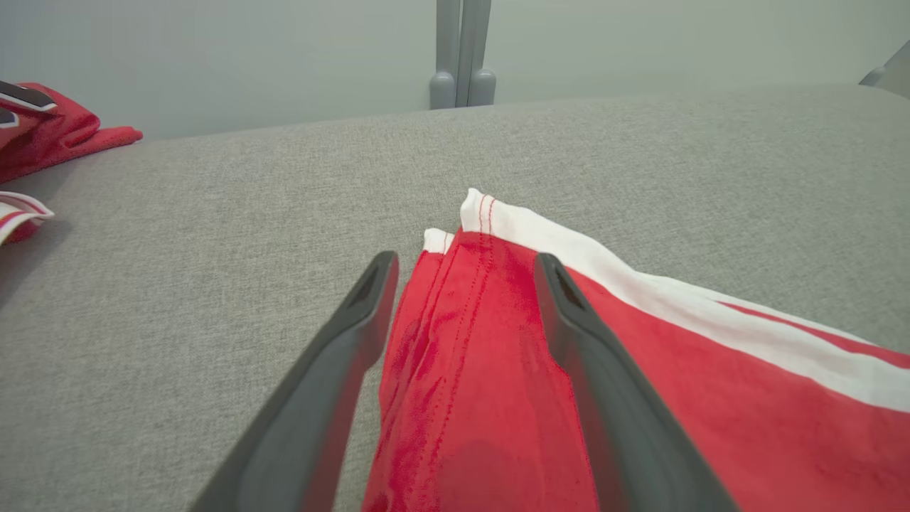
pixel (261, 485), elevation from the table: 3.2 inches
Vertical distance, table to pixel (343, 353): 2.9 inches
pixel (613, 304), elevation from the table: 0.6 inches
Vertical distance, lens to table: 5.8 inches
